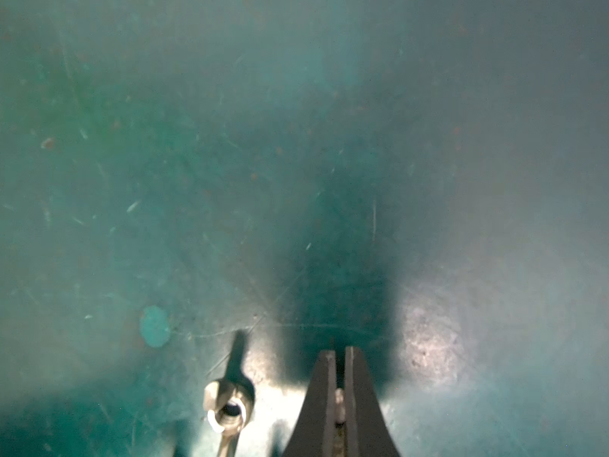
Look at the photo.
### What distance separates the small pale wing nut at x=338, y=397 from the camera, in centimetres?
7.8 cm

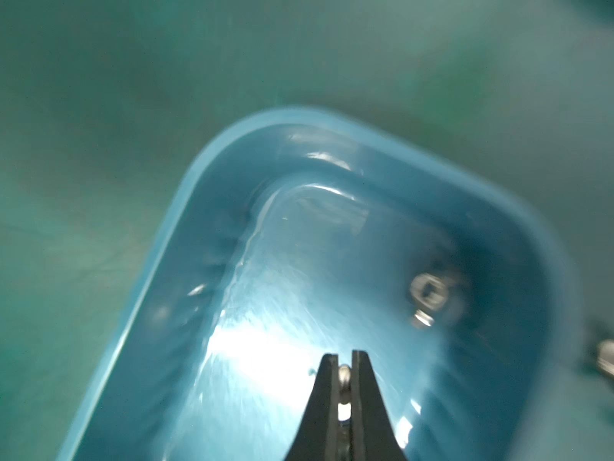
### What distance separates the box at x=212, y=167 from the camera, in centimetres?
11.3 cm

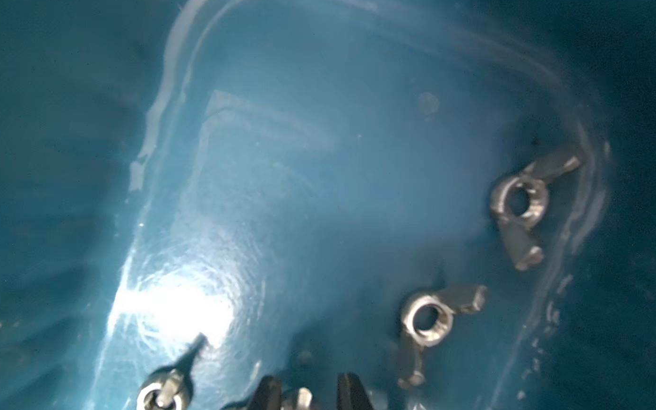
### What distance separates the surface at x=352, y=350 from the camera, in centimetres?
10.9 cm

